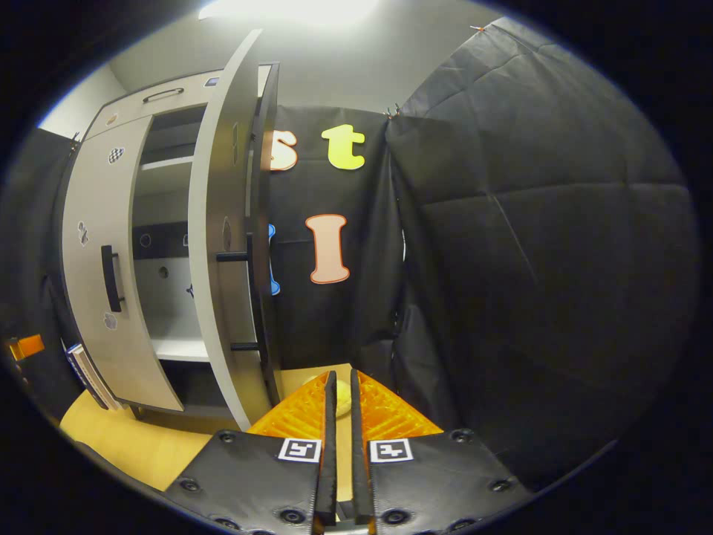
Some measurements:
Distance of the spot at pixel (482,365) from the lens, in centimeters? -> 49.4 cm
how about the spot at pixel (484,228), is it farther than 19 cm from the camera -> yes
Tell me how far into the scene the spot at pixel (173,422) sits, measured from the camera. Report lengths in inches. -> 15.8 in
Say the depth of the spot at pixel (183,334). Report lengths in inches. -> 18.4 in
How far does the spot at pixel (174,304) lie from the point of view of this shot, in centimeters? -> 53.6 cm
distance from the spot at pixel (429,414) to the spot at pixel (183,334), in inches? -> 32.4 in
